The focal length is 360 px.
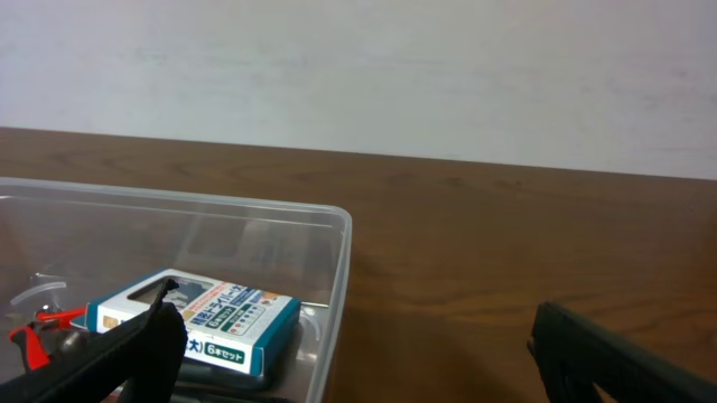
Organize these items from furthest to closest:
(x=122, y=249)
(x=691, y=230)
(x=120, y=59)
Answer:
(x=120, y=59)
(x=691, y=230)
(x=122, y=249)

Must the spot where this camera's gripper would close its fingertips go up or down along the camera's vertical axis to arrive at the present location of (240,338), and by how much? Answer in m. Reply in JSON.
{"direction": "down", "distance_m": 0.055}

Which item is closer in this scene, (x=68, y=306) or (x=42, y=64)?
(x=68, y=306)

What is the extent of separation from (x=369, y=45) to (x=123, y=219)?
386mm

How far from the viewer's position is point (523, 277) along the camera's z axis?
1.205 ft

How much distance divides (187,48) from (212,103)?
0.278 ft

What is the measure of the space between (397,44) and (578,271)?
0.369m

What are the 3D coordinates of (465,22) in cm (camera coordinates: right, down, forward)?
(15.1, -24.2, 49.4)

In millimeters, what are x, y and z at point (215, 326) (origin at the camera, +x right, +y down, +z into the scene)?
(-94, 85, 243)

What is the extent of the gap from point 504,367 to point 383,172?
329 millimetres

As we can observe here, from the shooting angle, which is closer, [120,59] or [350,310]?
[350,310]

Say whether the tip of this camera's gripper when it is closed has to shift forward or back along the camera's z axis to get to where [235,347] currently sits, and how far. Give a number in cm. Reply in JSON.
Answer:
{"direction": "forward", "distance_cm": 13.5}

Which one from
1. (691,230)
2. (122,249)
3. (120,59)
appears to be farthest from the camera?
(120,59)

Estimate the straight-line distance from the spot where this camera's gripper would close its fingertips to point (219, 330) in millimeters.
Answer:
176

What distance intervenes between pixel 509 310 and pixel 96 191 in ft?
1.180

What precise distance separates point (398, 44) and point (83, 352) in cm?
52.2

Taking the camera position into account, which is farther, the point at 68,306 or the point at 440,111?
the point at 440,111

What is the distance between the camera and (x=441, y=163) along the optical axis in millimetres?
588

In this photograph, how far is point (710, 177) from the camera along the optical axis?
571mm

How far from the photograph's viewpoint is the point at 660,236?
43.9 cm

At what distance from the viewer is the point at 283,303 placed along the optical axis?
0.289 metres

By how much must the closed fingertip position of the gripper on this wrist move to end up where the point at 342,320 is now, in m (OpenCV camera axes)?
(-0.011, 0.069, 0.216)

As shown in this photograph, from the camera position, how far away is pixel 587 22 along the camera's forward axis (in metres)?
0.484

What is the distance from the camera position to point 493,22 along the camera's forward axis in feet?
1.614

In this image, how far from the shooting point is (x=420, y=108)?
0.553m

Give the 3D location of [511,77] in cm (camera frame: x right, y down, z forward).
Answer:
(22.6, -17.7, 52.4)

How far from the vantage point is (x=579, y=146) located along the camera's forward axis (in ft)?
1.851
